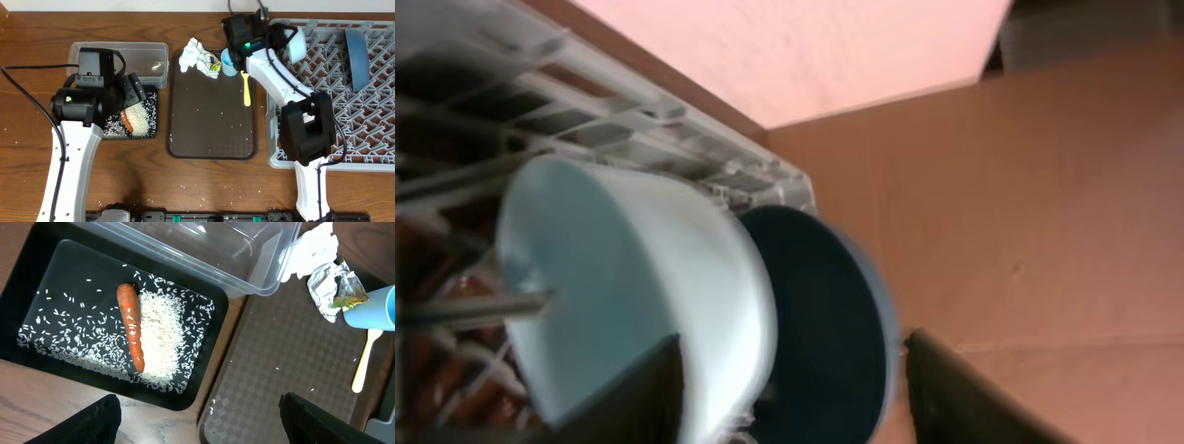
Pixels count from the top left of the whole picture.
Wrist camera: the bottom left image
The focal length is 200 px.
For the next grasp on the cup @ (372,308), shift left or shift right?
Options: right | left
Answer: right
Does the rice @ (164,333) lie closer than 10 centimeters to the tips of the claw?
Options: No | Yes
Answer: No
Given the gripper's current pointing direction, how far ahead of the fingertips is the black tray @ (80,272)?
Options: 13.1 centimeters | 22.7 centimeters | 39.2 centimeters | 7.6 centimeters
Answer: 22.7 centimeters
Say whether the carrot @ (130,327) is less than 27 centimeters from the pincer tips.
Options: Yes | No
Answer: Yes
